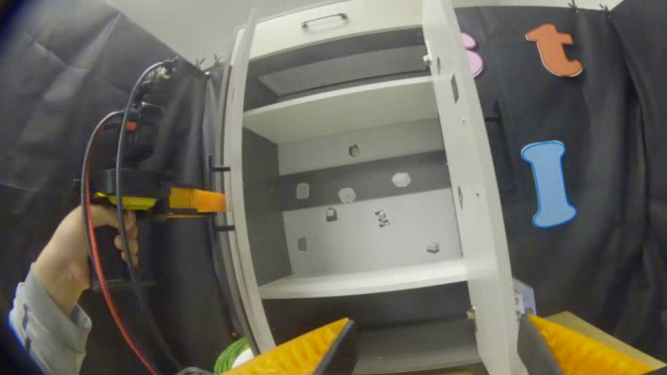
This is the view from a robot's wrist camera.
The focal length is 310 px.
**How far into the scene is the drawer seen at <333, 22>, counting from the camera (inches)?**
22.7 inches

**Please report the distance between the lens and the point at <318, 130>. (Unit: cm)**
84.1 centimetres

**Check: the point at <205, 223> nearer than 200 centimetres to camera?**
yep

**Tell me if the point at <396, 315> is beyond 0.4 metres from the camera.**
yep

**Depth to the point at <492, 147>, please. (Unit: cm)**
82.1 centimetres

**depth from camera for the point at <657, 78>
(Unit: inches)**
20.1 inches

